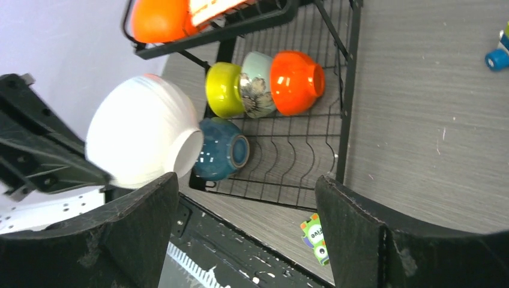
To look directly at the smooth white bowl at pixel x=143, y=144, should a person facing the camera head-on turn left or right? right
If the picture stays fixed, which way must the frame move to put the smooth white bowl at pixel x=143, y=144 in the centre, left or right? left
